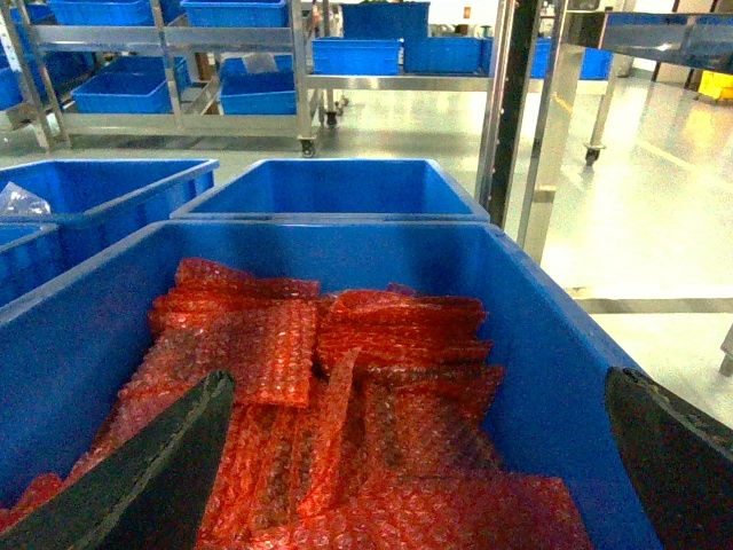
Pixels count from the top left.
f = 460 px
(1) Where along the depth axis is pixel (257, 282), counting from the camera, in inches? Tell me briefly.
Solution: It's roughly 17.4 inches from the lens.
(2) Where along the depth axis is pixel (553, 320), counting from the camera, in inches? Tell me briefly.
Solution: Estimated at 11.2 inches.
(3) Range to pixel (396, 446), in inches? Tell me briefly.
Solution: 12.2 inches or so.
(4) Range to pixel (184, 241), in inches? Tell me briefly.
Solution: Approximately 18.4 inches.
(5) How far is pixel (553, 320) to pixel (396, 446), in inches? Tell me briefly.
Solution: approx 5.2 inches
(6) I'm checking: pixel (49, 322) further than 5.9 inches from the camera?
Solution: yep
